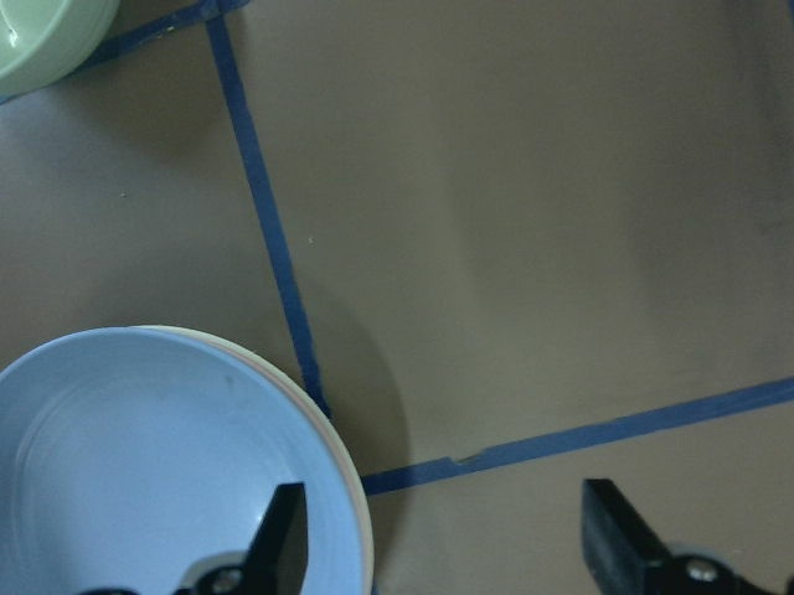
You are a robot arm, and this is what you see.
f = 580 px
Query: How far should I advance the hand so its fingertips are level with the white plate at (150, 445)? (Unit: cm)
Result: Estimated 12.1 centimetres.
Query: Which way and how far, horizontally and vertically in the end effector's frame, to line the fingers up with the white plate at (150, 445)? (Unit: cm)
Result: It's 13.5 centimetres to the left and 2.9 centimetres down in the gripper's frame.
